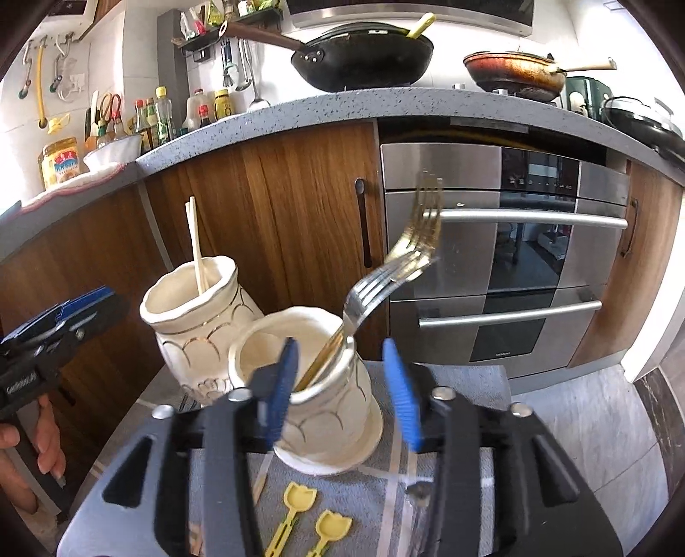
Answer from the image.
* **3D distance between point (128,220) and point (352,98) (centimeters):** 46.3
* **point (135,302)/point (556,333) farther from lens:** point (556,333)
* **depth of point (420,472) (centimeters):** 16.7
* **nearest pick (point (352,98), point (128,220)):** point (352,98)
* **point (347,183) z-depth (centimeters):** 39.3
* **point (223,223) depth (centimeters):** 44.9
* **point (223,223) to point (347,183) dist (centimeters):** 24.0
